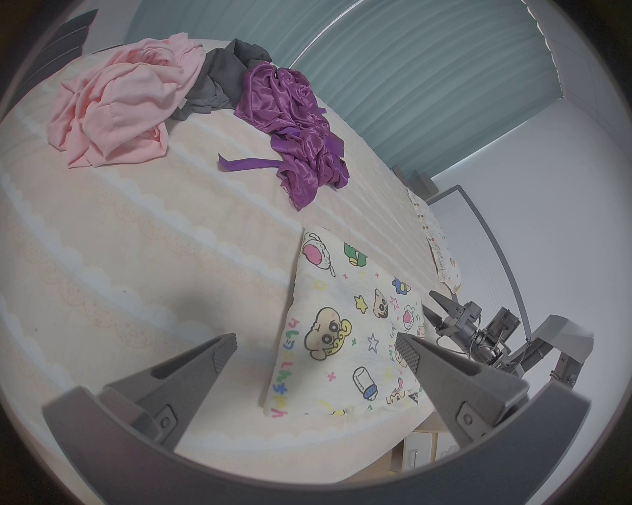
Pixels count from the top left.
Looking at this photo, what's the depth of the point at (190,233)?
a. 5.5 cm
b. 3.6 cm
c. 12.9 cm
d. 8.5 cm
c
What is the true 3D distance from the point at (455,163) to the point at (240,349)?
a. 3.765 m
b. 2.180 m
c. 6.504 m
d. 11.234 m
b
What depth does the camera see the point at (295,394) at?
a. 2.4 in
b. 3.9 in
b
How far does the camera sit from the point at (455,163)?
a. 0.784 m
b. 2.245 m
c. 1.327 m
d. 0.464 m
c
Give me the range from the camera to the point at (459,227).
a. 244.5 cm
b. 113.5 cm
b
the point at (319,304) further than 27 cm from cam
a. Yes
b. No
b
